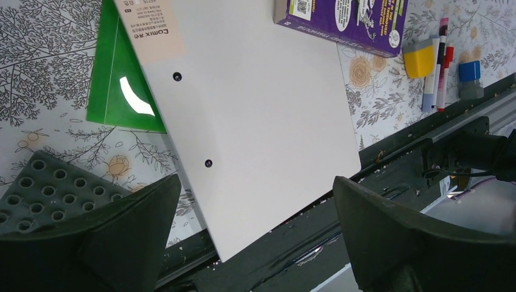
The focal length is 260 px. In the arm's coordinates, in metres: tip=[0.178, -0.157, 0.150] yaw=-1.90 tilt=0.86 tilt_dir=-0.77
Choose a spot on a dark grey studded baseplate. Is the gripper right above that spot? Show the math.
Dark grey studded baseplate: pixel (54, 191)
Where the gripper would land: (202, 155)
Gap right in the image ≈ -0.121 m
Gap up in the image ≈ -0.026 m
Image right, in the arm's axes = (cos(yaw), sin(yaw)) = (cos(-1.90), sin(-1.90)) = (-0.323, -0.946)
Image up, in the arm's axes = (-sin(yaw), cos(yaw)) = (0.946, -0.323)
Move = gap right × image right + gap up × image up = -0.121 × (-0.323, -0.946) + (-0.026) × (0.946, -0.323) = (0.014, 0.123) m
New position = tip + move = (0.178, -0.157) + (0.014, 0.123) = (0.192, -0.034) m
Distance to move = √(0.014² + 0.123²) = 0.124 m
Lined up (within 0.02 m)? 0.124 ≥ 0.02, so no
